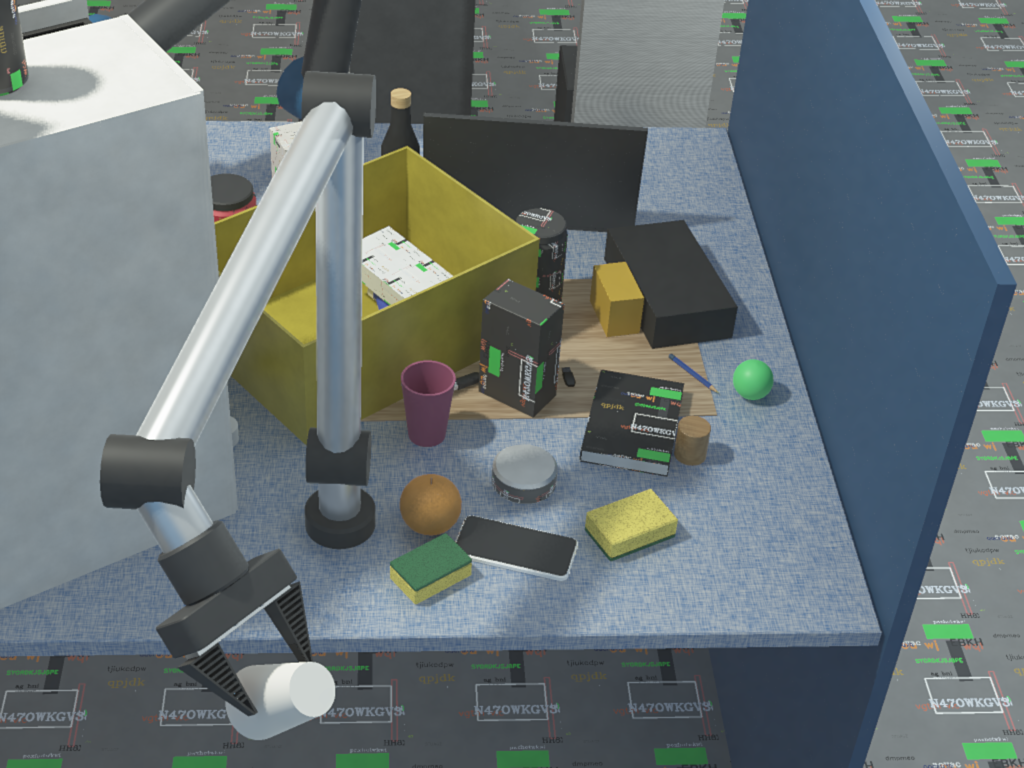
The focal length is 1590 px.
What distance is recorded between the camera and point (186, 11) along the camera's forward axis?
2.273 meters

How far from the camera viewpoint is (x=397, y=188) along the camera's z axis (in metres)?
2.421

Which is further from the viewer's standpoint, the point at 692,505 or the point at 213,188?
the point at 213,188

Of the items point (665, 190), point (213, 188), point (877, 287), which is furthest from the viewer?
point (665, 190)

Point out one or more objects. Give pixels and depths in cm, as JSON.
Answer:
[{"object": "pencil", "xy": [692, 372], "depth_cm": 227.6}, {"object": "plug", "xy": [466, 380], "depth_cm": 222.6}]

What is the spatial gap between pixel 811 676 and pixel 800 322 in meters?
0.510

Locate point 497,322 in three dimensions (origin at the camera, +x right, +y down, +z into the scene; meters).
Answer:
(-0.019, -0.082, 2.133)

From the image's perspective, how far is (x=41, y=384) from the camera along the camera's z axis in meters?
1.732

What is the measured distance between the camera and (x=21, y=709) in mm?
2807

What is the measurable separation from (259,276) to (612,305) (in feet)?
2.740

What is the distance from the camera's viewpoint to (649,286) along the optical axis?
234.0cm

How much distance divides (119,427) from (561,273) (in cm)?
74.7

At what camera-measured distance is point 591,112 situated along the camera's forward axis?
11.210 feet

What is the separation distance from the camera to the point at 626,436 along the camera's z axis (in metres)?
2.143

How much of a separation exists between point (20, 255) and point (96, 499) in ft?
1.206

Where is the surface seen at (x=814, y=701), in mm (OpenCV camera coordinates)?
(428, 449, 2255)

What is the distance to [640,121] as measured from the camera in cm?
343.9

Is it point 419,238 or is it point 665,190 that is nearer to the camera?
point 419,238
